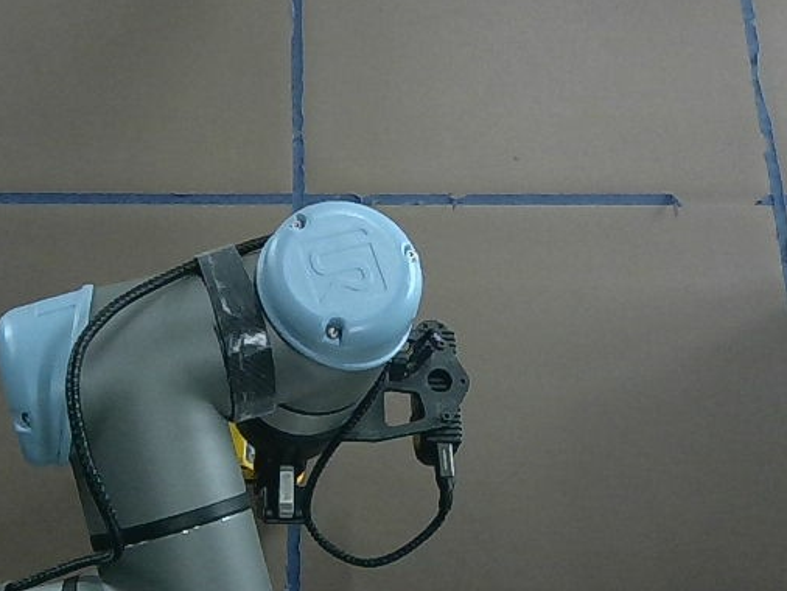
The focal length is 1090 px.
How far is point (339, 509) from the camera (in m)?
0.808
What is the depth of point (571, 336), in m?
0.857
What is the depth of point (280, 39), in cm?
95.3
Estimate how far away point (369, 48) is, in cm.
94.7
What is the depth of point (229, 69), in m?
0.941
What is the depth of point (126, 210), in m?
0.894
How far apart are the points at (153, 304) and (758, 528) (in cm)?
53.1
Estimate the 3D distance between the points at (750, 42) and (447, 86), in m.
0.273
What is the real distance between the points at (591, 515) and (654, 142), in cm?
33.0
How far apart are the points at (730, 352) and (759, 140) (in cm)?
19.8
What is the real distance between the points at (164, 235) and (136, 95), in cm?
13.5
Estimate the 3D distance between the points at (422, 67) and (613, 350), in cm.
29.4
